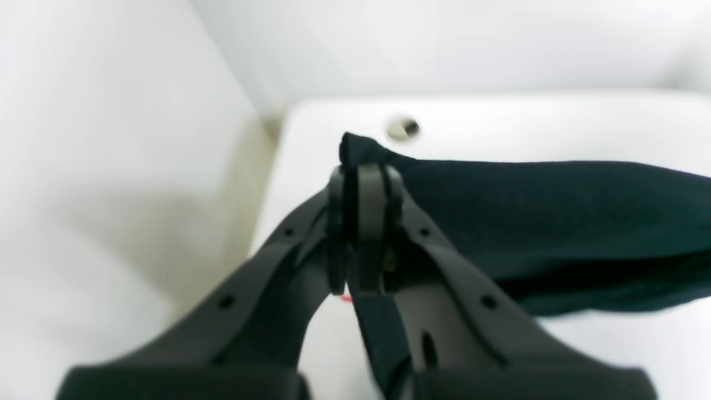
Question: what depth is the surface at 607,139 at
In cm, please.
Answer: 47.4 cm

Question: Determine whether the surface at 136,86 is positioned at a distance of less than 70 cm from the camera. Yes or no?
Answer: yes

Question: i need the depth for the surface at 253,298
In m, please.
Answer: 0.063 m

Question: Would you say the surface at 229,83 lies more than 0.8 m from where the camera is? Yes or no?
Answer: no

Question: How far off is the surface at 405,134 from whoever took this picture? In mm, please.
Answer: 565 mm

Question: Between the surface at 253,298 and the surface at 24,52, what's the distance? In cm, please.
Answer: 46.3 cm

